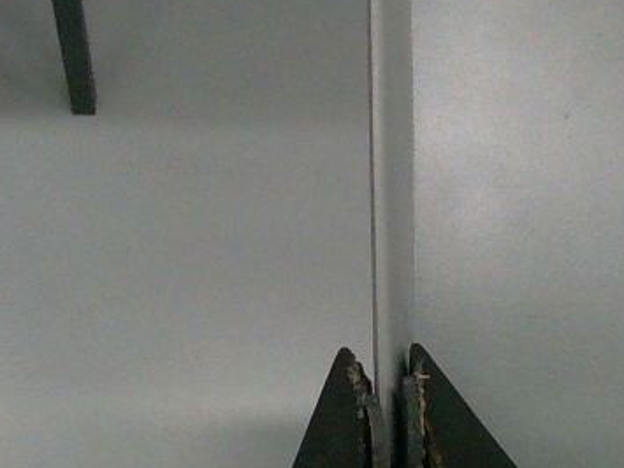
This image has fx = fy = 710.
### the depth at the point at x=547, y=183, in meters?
The camera is 0.115 meters from the point at x=547, y=183.

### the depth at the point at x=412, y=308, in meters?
The camera is 0.108 meters from the point at x=412, y=308.

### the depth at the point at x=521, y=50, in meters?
The camera is 0.120 meters from the point at x=521, y=50.

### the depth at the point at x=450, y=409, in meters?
The camera is 0.082 meters from the point at x=450, y=409.

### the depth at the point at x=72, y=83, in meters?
The camera is 1.023 meters from the point at x=72, y=83.

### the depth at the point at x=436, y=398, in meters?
The camera is 0.084 meters from the point at x=436, y=398.

